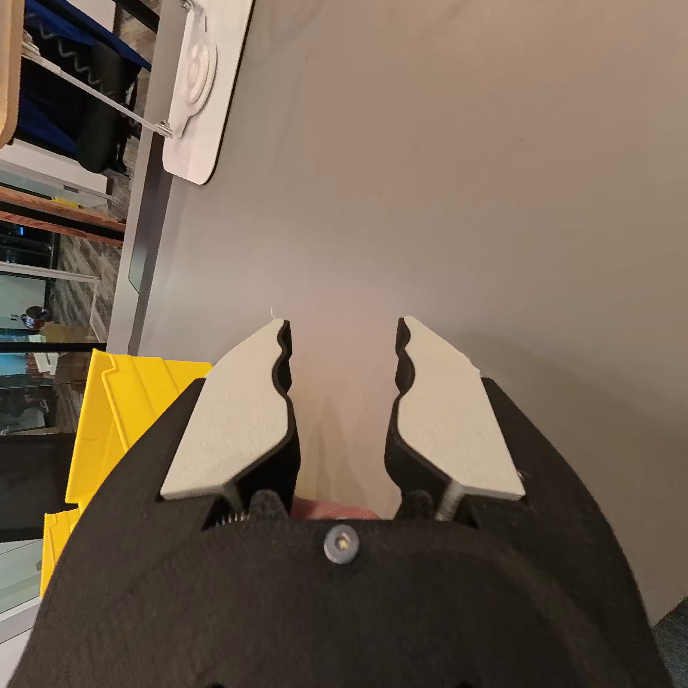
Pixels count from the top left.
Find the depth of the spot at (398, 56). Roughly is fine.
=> about 0.2 m
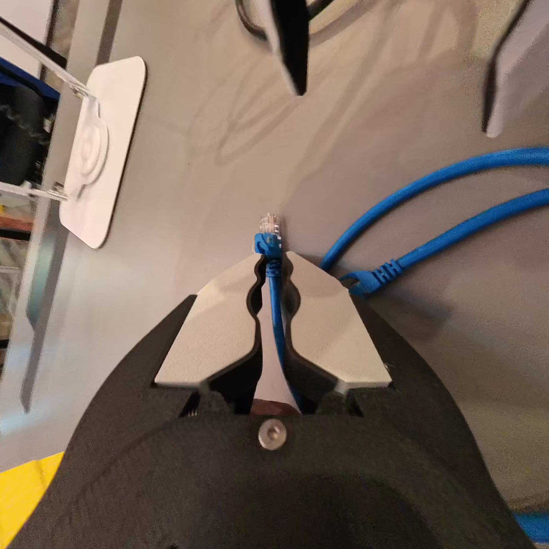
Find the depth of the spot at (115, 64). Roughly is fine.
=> about 0.3 m
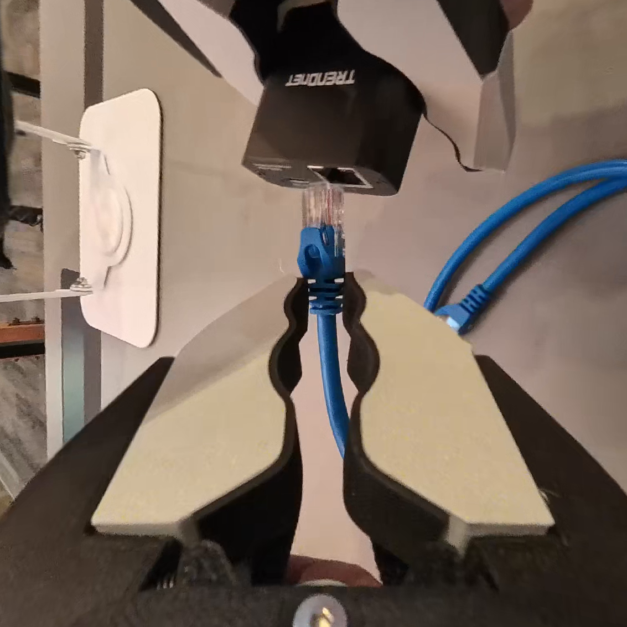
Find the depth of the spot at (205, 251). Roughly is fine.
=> about 0.3 m
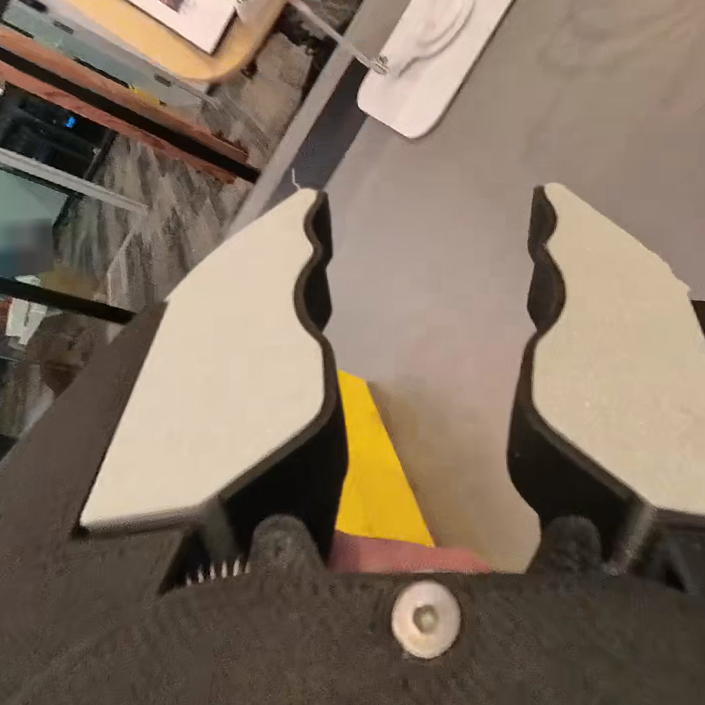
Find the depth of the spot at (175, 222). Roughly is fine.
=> about 3.5 m
